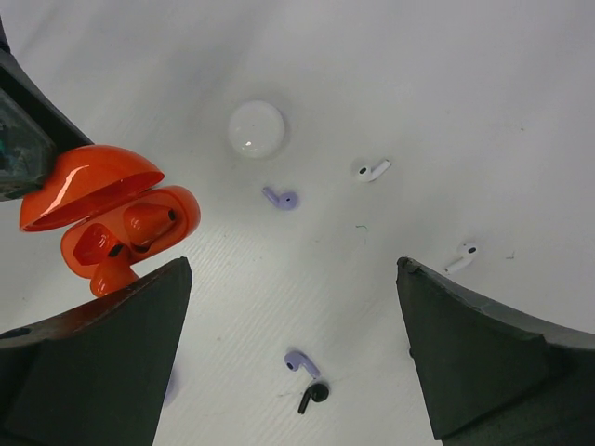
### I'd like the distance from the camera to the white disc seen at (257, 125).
31.5 cm

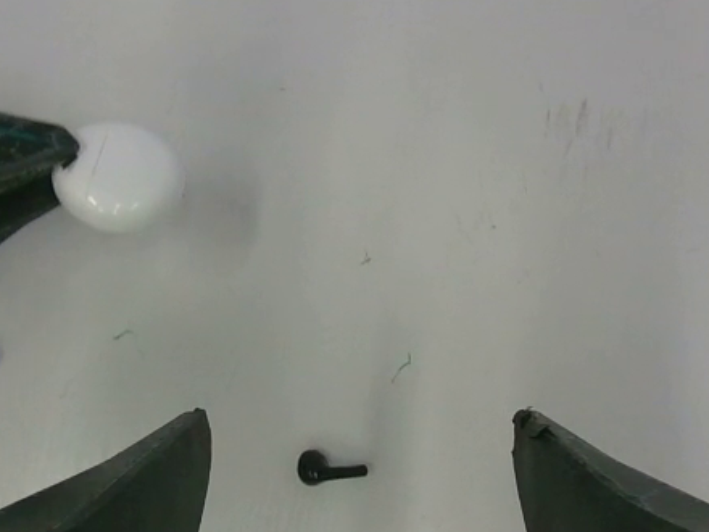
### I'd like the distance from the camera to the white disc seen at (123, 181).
23.7 cm

